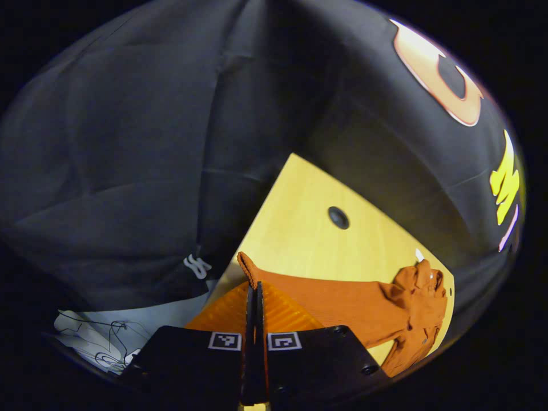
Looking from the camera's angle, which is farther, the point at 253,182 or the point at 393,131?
the point at 253,182

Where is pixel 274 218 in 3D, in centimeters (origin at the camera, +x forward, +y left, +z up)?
(24.8, -0.1, -2.0)

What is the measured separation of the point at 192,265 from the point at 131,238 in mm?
307

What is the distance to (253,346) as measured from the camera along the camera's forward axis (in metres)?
0.059

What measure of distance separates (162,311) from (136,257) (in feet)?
0.908

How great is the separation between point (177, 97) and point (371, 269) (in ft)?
1.575

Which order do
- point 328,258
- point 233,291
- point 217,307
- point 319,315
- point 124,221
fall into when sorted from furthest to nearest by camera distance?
1. point 124,221
2. point 328,258
3. point 319,315
4. point 233,291
5. point 217,307

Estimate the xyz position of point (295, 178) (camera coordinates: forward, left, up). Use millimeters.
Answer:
(341, -41, 57)

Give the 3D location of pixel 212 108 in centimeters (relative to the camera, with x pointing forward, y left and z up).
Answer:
(30.2, 11.8, 22.3)

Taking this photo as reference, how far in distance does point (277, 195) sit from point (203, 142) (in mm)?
215

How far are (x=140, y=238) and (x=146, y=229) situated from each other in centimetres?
5.0

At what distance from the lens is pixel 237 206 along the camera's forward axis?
0.547 metres

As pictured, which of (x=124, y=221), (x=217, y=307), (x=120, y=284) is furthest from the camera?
(x=120, y=284)

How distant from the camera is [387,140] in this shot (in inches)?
11.63

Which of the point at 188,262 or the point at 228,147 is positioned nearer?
the point at 228,147

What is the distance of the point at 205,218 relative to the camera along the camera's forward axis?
1.759ft

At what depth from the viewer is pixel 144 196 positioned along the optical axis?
0.345 m

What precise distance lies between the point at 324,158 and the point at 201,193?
0.331 metres

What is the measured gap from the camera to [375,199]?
426mm

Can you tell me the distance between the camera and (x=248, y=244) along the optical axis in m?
0.203

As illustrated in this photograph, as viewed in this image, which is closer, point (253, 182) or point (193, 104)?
point (193, 104)

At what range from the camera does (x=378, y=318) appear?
19.4 cm

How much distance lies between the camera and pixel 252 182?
0.500 meters
